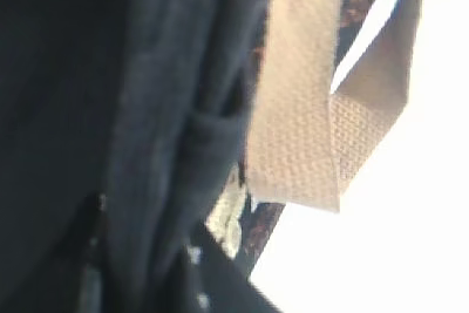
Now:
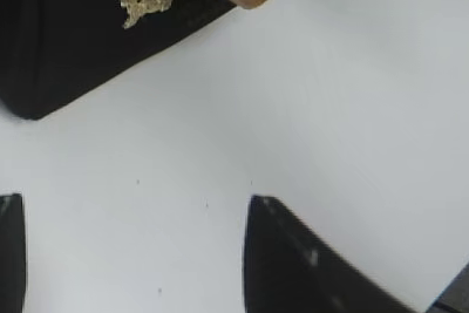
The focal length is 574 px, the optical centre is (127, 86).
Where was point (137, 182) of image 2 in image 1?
out of view
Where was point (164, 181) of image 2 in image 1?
out of view
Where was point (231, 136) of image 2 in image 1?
out of view
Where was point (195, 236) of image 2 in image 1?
out of view
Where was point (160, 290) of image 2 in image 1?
out of view
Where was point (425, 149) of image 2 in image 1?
out of view
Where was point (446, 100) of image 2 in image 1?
out of view
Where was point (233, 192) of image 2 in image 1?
out of view
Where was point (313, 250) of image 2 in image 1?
on the gripper
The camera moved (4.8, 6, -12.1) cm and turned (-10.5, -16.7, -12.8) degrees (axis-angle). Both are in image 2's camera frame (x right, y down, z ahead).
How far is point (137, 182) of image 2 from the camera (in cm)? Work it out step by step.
Same point in image 1: out of view, so can't triangulate
Depth by eye ~ 27.0 cm
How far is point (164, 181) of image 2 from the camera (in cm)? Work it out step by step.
Same point in image 1: out of view, so can't triangulate
Depth by eye ~ 27.3 cm
